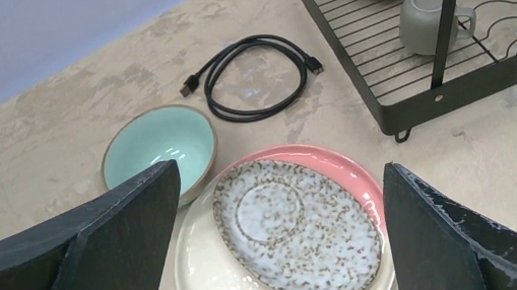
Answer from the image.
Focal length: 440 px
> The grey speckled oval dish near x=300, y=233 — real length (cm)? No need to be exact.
It comes to about 17 centimetres.
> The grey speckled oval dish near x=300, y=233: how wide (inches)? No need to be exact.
I'd put it at 4 inches.
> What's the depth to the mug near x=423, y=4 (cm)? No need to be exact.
The mug near x=423, y=4 sits about 48 centimetres away.
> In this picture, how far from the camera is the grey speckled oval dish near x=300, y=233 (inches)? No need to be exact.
16 inches from the camera.
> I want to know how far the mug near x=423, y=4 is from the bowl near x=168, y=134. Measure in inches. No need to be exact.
About 12 inches apart.
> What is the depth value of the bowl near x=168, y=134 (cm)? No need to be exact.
Estimated at 47 centimetres.
